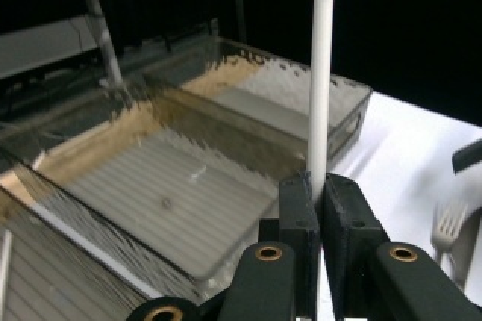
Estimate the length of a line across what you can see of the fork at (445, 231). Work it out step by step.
Real size ≈ 2.5 cm
Opposite edges: (434, 228), (457, 235)
Apparent size = √((457 − 434)² + (235 − 228)²) = 24 px
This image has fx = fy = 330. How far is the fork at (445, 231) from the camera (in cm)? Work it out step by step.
Distance from the camera = focal length × real size ÷ apparent size = 330 × 2.5 ÷ 24 = 34.4 cm
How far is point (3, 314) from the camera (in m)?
0.26
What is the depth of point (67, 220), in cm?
31.4
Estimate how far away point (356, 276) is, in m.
0.08
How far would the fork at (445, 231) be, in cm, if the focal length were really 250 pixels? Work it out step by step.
Distance from the camera = focal length × real size ÷ apparent size = 250 × 2.5 ÷ 24 = 26.0 cm
